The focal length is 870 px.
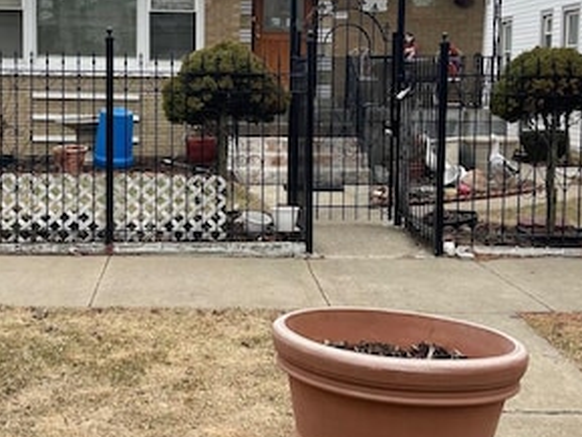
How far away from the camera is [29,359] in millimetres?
4893

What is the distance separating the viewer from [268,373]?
488cm

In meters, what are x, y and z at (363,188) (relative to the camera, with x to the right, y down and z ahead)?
(0.95, -0.42, 11.79)

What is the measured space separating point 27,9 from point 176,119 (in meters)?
5.58

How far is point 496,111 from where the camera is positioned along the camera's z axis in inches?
360

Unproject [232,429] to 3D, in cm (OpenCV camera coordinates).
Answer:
(-27, 96, 407)

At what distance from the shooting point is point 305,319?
333cm

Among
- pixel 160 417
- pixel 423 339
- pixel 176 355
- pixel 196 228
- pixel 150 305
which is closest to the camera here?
pixel 423 339

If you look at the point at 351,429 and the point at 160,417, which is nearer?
the point at 351,429

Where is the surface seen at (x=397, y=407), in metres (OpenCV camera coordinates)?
(0.32, 0.58, 2.81)

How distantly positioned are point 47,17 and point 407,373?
11.9m

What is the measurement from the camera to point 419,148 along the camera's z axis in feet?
38.3

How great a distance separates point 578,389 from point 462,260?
3.31 m

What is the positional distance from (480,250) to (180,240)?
2830mm

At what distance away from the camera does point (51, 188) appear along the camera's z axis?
27.6 feet

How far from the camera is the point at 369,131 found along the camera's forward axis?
12127mm

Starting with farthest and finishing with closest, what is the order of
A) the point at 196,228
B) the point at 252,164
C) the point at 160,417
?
the point at 252,164 → the point at 196,228 → the point at 160,417

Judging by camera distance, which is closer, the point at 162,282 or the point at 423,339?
the point at 423,339

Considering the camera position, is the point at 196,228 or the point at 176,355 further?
the point at 196,228

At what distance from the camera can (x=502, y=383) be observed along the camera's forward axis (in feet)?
9.38

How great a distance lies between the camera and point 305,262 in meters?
7.88

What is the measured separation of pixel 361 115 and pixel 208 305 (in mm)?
6762

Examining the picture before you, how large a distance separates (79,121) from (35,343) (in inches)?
288
